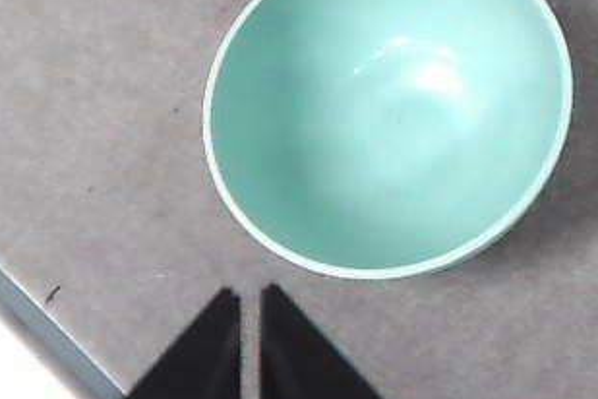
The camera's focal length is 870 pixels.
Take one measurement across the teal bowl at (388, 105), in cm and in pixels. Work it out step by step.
Actual size ≈ 11.8 cm
Edges: (204, 106), (571, 106)
Size in pixels = 571 - 204 = 367 px
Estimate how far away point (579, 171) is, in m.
0.304
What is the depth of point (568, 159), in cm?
30.7
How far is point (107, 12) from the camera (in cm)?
40.6
